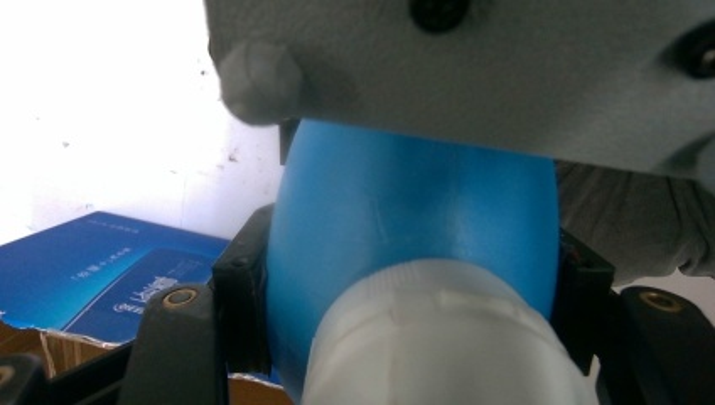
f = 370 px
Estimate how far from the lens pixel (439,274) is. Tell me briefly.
Approximately 6 cm.

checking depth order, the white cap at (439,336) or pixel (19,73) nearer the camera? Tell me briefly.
Looks like the white cap at (439,336).

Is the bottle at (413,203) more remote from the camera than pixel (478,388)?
Yes.

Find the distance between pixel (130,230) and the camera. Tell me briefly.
It's roughly 33 cm from the lens.

